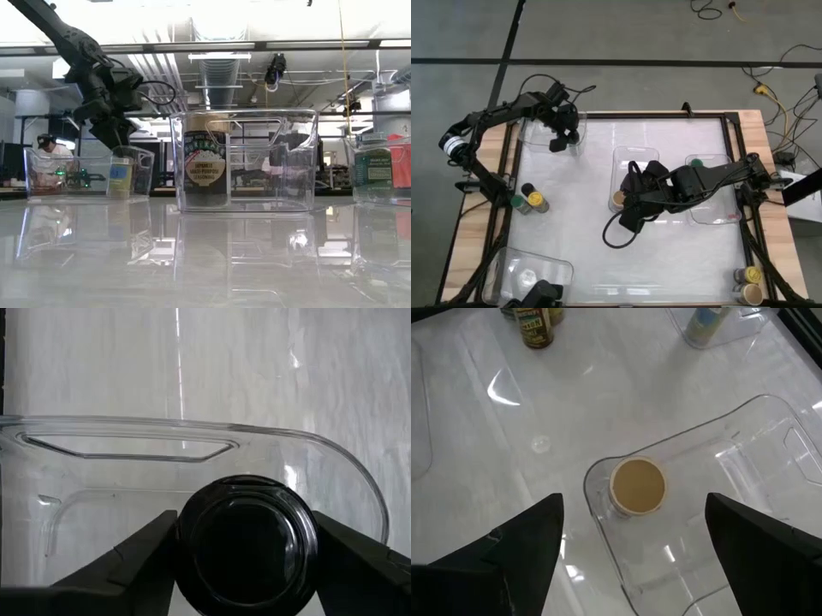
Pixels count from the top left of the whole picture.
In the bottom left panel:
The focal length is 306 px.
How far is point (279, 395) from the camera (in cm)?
21.5
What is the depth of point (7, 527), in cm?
19.4
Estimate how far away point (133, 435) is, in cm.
20.7
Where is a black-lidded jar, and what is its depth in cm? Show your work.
Position in the image: (247, 550)
Edge pixels: (182, 553), (318, 553)
Span in pixels = 318 − 182 = 136 px
Actual span ≈ 3.9 cm
Depth = focal length × actual span ÷ span in pixels = 306 × 3.9 ÷ 136 = 8.8 cm
